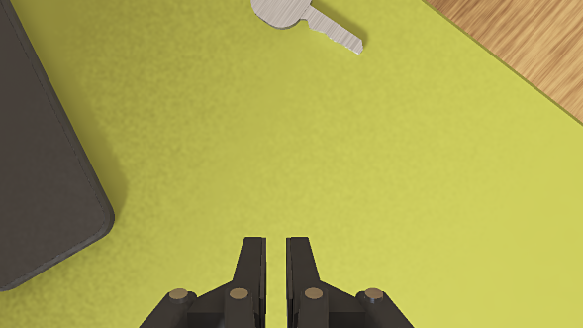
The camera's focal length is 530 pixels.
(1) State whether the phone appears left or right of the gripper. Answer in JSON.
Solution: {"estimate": "left"}
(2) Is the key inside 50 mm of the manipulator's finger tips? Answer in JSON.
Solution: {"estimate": false}
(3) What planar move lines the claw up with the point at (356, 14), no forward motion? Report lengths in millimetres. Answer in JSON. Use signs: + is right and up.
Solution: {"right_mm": 37, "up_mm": 62}
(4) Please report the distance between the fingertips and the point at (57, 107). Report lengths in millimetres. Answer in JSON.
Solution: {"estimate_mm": 151}
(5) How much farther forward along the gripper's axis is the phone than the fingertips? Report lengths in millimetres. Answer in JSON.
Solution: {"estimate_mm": 99}
